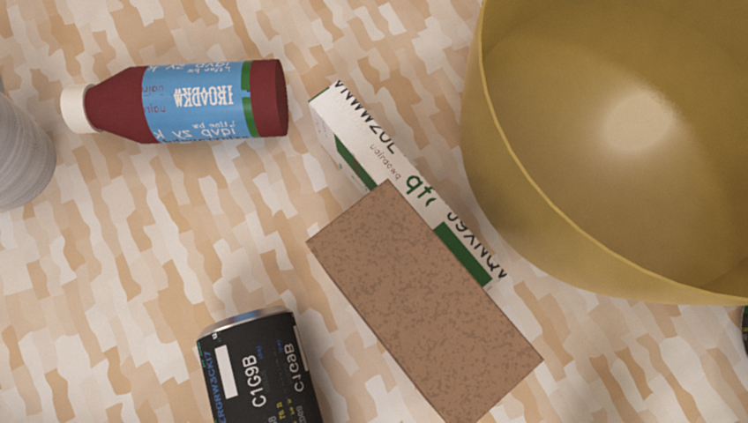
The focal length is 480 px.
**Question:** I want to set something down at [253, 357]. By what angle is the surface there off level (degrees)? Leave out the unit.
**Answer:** 13

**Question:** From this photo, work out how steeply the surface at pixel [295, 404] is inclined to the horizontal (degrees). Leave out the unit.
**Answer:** 45

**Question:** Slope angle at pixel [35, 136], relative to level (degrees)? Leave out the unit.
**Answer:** 83

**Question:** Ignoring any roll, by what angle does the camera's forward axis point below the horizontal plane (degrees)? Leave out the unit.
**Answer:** 75

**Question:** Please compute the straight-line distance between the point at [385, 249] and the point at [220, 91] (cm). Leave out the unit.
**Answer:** 15.7

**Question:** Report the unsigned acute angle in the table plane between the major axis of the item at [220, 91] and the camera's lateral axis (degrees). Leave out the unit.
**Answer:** 4

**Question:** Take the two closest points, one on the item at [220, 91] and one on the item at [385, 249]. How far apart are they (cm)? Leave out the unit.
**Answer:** 8.6

